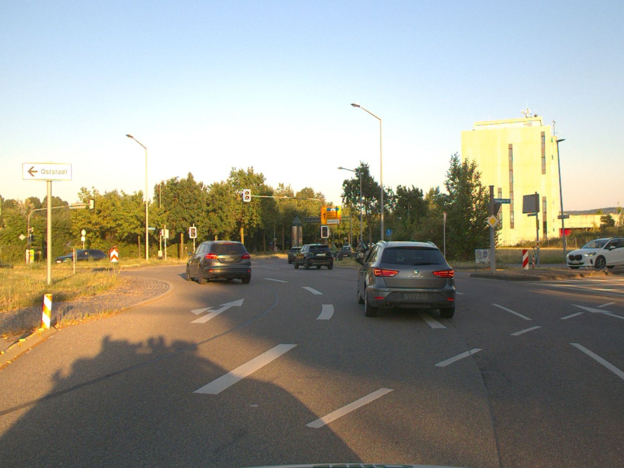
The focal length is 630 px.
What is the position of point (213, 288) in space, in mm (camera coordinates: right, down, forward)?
(-3013, 1600, 19419)

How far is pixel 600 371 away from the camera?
7029 mm

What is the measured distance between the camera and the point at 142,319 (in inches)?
454

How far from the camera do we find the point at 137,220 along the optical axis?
76.2 m

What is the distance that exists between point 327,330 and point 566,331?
388 centimetres

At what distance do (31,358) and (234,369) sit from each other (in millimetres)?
2546

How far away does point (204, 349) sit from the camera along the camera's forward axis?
27.7 ft

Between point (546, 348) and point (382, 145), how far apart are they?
35034 millimetres

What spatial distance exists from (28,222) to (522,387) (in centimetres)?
7275

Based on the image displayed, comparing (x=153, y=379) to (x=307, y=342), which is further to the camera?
(x=307, y=342)

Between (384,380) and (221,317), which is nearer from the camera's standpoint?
(384,380)

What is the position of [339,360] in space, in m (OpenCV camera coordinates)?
(0.33, 1.47, 7.70)

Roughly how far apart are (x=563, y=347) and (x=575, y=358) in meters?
0.82

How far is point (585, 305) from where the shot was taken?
562 inches

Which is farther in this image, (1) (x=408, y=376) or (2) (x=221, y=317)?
(2) (x=221, y=317)

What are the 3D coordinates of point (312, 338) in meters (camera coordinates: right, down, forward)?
(0.01, 1.48, 9.38)

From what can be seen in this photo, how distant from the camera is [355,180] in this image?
252 ft

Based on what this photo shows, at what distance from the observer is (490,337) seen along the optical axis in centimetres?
956

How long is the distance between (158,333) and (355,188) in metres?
67.3

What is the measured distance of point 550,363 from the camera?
7.43 m

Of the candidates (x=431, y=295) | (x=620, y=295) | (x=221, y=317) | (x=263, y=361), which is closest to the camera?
(x=263, y=361)

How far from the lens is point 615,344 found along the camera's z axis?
8763 mm

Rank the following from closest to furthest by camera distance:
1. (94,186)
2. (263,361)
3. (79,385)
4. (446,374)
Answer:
(79,385) < (446,374) < (263,361) < (94,186)
